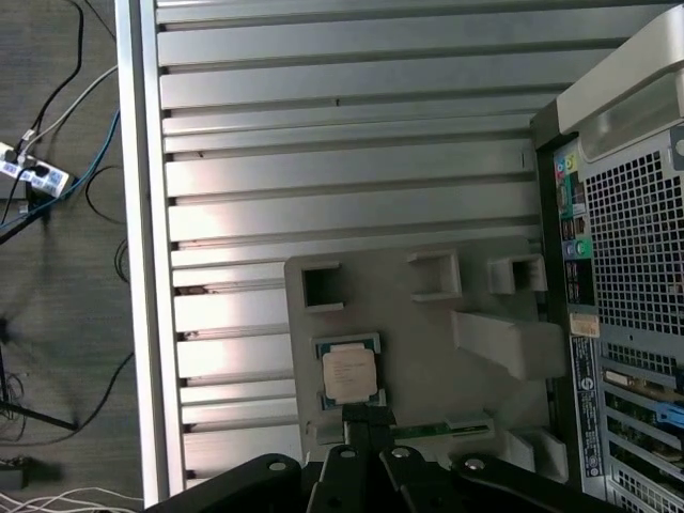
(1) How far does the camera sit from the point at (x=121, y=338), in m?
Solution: 1.174
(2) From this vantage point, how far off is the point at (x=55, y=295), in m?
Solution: 1.176
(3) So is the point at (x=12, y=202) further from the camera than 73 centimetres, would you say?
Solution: yep
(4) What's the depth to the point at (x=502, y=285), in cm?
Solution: 34.8
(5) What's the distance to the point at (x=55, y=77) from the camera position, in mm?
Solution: 1203
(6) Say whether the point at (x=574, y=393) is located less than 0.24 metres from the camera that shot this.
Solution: nope
